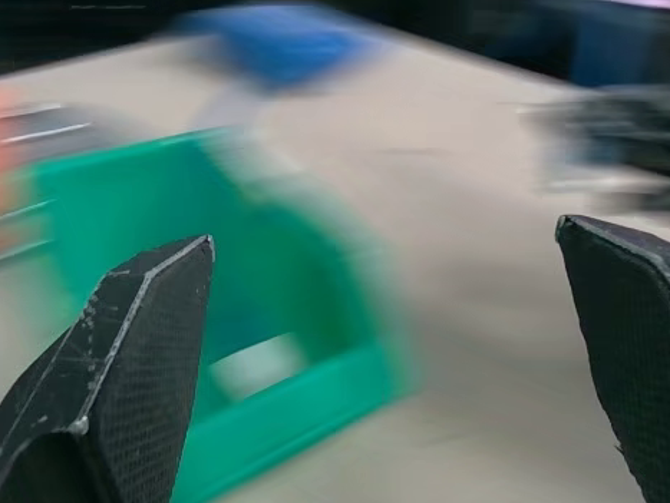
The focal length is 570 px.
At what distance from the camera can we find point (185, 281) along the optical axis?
86 millimetres

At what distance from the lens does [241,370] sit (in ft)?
0.873

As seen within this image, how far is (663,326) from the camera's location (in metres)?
0.071

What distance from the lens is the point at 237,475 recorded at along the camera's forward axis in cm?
22.2

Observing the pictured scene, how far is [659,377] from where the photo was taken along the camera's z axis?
7.2cm

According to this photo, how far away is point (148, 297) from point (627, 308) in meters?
0.065

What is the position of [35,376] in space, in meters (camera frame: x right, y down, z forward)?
(-0.033, 0.014, 0.062)

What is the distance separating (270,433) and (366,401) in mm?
45

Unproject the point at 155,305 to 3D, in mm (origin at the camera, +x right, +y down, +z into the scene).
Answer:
(-23, 7, 74)

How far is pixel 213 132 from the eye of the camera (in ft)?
1.034

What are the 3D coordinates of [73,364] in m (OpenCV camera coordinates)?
(-0.029, 0.012, 0.063)

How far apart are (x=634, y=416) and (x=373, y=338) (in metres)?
0.173

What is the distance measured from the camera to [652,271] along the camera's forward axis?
0.073m

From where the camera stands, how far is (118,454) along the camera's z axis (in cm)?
6.3

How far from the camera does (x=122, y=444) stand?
6.4 centimetres
